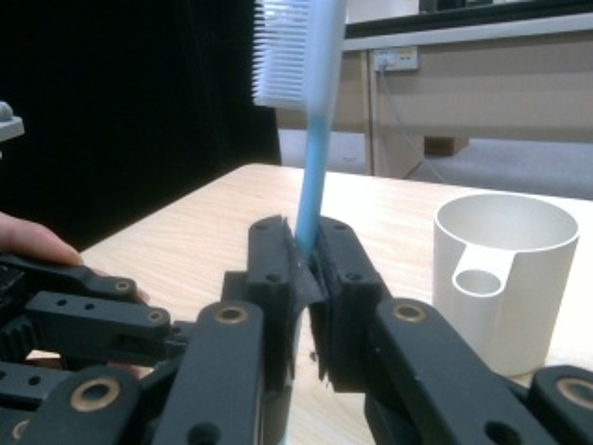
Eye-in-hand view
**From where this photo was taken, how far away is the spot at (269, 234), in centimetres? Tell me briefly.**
Around 9.6 centimeters.

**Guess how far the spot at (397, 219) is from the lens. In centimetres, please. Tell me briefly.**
It's 45.5 centimeters away.

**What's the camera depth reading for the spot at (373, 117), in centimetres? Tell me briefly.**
The camera is 158.5 centimeters from the spot at (373, 117).

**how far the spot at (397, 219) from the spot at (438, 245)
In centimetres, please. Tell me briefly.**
20.5 centimeters

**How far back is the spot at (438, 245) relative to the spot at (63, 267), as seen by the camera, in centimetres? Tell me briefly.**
About 10.5 centimeters further away.

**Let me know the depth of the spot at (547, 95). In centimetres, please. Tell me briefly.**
Maybe 128.6 centimeters.

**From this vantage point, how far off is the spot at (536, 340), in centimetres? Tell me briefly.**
About 25.2 centimeters.

